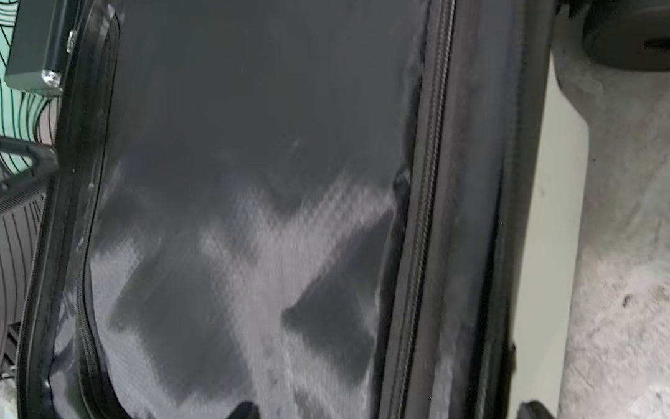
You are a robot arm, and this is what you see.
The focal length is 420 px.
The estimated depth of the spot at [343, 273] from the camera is 14cm.
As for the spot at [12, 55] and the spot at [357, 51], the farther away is the spot at [12, 55].
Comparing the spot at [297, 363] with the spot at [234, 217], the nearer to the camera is the spot at [297, 363].
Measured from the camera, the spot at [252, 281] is 18cm away.
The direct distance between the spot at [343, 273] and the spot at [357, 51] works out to 7cm.
